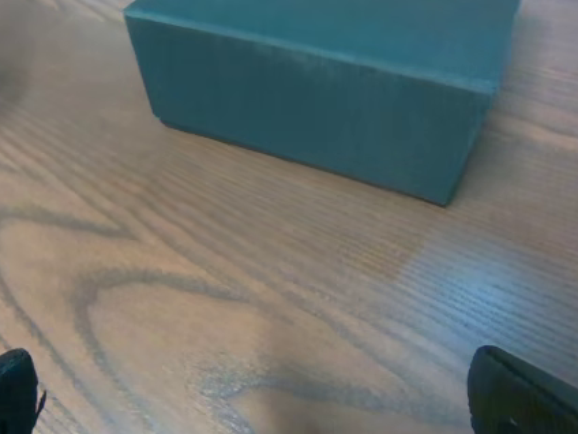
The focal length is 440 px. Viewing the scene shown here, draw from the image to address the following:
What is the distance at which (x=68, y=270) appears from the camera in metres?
0.243

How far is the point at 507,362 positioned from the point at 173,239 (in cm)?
20.0

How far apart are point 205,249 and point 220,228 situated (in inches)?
0.63

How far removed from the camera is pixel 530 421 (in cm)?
8.0

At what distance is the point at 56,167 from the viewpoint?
296 mm

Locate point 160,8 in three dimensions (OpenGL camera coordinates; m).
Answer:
(-0.074, 0.119, -0.246)

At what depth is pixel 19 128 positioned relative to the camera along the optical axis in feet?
1.062

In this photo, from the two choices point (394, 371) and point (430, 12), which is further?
point (430, 12)

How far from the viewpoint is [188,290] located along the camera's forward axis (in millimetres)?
235

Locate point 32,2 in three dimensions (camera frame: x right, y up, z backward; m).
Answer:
(-0.281, 0.235, -0.457)

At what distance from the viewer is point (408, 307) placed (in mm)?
226

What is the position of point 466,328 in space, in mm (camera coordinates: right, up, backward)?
(84, -53, -219)

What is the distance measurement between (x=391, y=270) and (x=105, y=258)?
16.1 centimetres

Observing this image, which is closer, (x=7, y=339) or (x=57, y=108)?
(x=7, y=339)

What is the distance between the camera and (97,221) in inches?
10.45

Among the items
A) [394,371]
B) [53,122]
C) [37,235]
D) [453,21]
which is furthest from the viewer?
[53,122]

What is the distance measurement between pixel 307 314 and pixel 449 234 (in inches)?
3.63

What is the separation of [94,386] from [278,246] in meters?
0.119

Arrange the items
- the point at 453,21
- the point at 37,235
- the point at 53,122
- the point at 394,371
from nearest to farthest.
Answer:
the point at 394,371
the point at 453,21
the point at 37,235
the point at 53,122

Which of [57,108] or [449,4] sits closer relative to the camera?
[449,4]

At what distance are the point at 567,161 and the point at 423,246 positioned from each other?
0.369 feet

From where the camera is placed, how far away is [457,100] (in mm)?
205

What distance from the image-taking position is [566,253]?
243 millimetres
